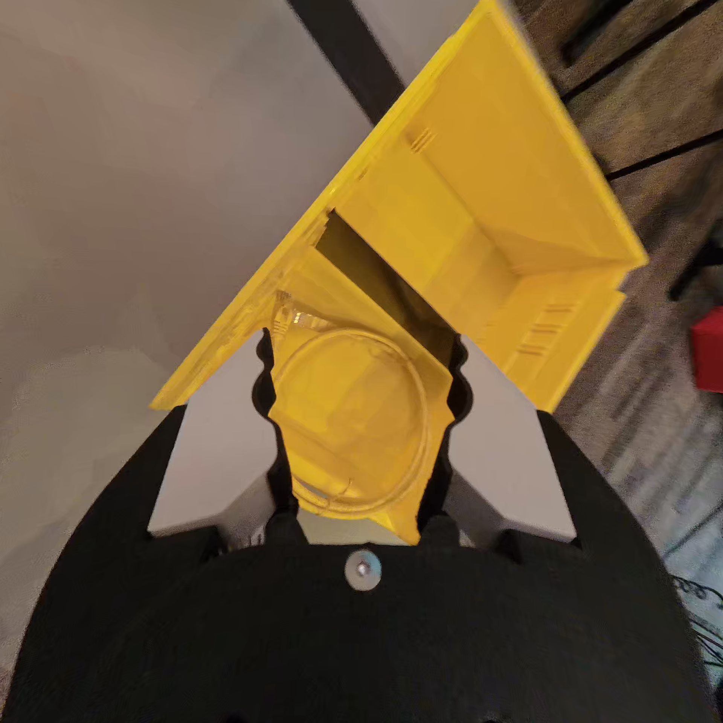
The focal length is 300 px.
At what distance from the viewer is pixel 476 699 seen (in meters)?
0.038

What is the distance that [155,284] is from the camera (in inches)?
8.58

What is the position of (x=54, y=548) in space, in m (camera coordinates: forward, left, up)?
(0.216, 0.219, -0.133)

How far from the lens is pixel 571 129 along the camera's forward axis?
19.6 centimetres

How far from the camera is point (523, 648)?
0.042 metres

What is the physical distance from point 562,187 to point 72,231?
1.119 feet

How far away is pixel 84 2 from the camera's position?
186 mm

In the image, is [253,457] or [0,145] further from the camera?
[0,145]

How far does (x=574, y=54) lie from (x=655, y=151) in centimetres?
66.1

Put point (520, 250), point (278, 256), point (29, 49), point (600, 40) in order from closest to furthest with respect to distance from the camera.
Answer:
1. point (278, 256)
2. point (29, 49)
3. point (520, 250)
4. point (600, 40)

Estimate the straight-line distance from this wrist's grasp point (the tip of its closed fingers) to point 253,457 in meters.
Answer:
0.092

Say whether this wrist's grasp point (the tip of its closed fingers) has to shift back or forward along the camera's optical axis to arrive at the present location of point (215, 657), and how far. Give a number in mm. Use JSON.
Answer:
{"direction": "back", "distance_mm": 112}

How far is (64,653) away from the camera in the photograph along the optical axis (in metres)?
0.044

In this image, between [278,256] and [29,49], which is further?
[29,49]

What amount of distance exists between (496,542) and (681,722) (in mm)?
29

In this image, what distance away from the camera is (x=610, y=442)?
1.605 meters

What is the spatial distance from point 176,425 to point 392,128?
18.5 centimetres

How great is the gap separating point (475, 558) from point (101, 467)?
0.892ft

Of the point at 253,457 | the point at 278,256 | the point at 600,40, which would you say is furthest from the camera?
the point at 600,40

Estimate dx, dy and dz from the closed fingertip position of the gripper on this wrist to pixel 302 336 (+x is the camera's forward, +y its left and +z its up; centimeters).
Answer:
(10.2, 5.1, 0.7)

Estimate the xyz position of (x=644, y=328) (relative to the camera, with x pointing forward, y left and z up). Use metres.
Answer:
(1.584, -1.478, 0.174)

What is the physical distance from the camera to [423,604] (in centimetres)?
4.6

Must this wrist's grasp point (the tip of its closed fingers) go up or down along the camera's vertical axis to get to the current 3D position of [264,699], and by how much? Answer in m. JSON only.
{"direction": "down", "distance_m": 0.057}

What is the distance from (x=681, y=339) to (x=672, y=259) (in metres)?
0.460

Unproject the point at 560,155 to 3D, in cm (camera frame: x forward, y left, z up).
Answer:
(20.7, -13.6, 14.0)

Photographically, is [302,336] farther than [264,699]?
Yes

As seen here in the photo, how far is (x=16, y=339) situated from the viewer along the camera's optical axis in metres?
0.195
